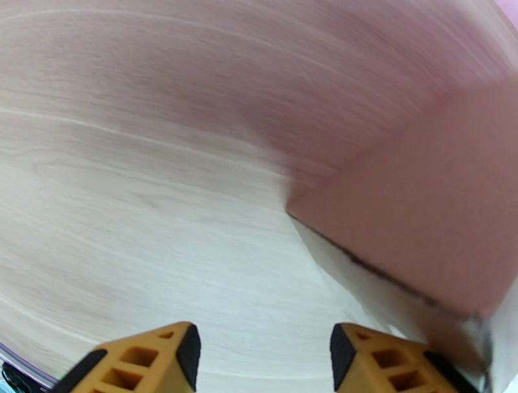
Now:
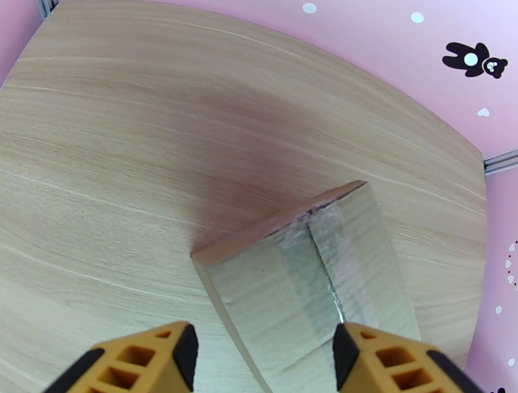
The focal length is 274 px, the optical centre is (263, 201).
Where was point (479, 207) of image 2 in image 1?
out of view
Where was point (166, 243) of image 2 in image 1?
[203, 62]
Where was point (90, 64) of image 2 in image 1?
out of view
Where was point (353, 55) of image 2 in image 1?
out of view
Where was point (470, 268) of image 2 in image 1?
out of view
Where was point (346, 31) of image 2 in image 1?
out of view
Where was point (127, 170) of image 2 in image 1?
out of view
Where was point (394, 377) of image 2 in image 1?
on the gripper
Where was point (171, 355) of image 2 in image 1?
on the gripper
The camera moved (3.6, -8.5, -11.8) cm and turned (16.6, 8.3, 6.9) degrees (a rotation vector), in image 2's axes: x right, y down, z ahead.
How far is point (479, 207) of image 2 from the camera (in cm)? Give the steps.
Same point in image 1: out of view, so can't triangulate
Estimated depth ≈ 52.2 cm
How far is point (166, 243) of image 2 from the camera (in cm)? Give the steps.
Same point in image 1: (203, 62)
Lens distortion: too large to triangulate
Estimated depth ≈ 29.1 cm
